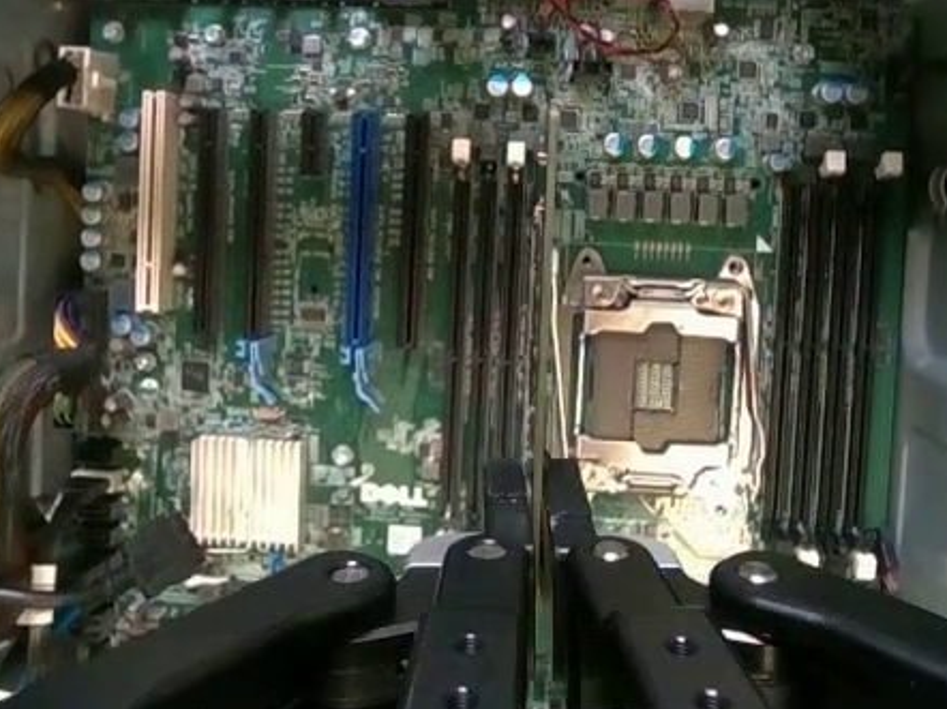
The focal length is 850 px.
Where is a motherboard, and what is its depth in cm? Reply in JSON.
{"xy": [406, 247], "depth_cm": 32.4}
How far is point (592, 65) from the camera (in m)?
0.32
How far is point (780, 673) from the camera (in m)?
0.10
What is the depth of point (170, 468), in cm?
34.3
